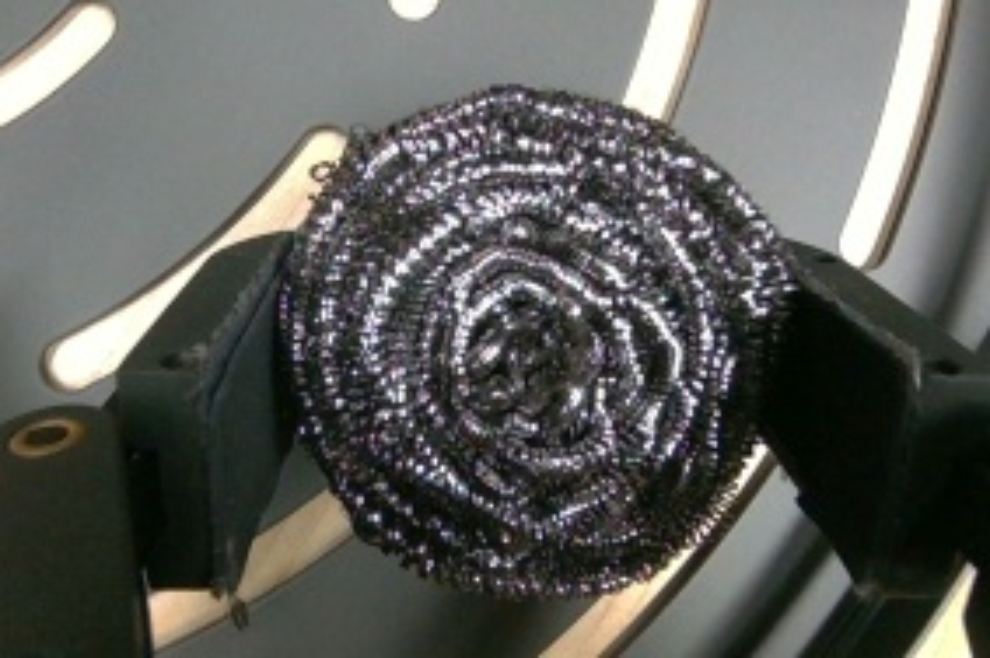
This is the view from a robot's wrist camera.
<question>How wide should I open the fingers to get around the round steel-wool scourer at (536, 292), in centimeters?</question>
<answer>roughly 5.2 centimeters</answer>
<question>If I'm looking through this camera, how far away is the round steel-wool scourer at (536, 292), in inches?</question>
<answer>It's roughly 3.0 inches from the lens.</answer>
